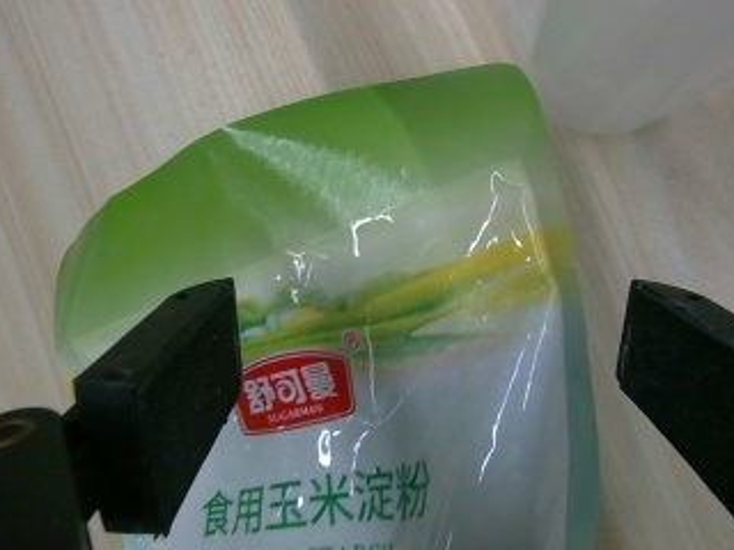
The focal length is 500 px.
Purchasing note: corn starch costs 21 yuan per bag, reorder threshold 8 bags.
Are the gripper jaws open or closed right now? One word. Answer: Open
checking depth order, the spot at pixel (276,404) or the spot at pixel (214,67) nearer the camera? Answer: Closer: the spot at pixel (276,404)
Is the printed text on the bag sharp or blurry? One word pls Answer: Blurry
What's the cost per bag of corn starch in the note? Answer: The corn starch costs 21 yuan per bag.
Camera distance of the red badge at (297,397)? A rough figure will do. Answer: Looks like 5 inches.
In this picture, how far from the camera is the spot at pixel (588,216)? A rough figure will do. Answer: The camera is 5 inches from the spot at pixel (588,216).
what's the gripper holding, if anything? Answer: Nothing, jaws are apart
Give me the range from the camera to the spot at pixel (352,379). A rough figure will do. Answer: Depth: 5 inches.
